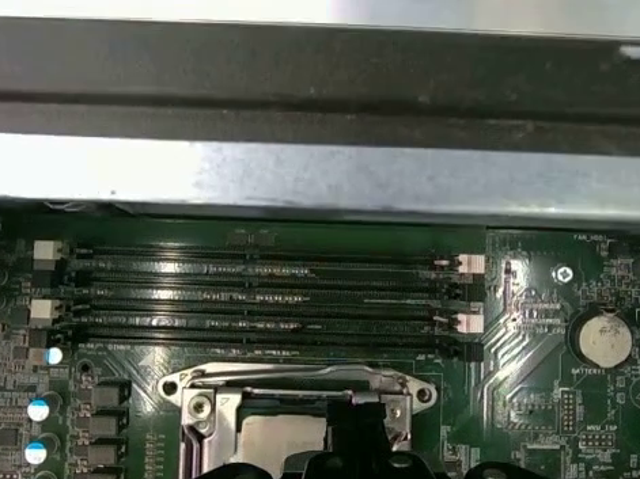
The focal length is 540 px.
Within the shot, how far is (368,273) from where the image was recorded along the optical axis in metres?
0.202

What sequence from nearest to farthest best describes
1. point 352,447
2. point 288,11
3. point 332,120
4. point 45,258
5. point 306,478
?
point 332,120 → point 306,478 → point 352,447 → point 45,258 → point 288,11

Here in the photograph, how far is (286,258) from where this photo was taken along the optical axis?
0.662ft

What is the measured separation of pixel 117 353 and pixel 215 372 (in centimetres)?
3.7

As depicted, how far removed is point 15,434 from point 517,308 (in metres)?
0.191

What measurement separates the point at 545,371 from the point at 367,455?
0.109 meters

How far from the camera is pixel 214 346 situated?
0.199 m

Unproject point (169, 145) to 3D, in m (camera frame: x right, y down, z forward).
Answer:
(-0.015, -0.010, 0.055)

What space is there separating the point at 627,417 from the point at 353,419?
12.5cm

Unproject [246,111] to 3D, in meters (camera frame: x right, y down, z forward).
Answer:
(-0.008, -0.013, 0.055)

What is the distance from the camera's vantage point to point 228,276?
201 millimetres

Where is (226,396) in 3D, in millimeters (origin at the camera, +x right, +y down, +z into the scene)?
(-34, 56, 195)

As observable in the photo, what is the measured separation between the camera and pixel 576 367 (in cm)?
20.4

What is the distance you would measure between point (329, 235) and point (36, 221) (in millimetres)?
111

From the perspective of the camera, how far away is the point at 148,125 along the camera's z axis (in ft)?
0.179

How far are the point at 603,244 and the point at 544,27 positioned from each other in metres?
0.102

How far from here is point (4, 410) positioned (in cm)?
20.0

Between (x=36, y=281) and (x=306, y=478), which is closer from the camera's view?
(x=306, y=478)

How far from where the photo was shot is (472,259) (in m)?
0.186

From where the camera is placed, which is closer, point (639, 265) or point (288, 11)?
point (639, 265)

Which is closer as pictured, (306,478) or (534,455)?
(306,478)

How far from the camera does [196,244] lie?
202 mm

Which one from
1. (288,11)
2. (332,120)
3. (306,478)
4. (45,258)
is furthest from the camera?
(288,11)
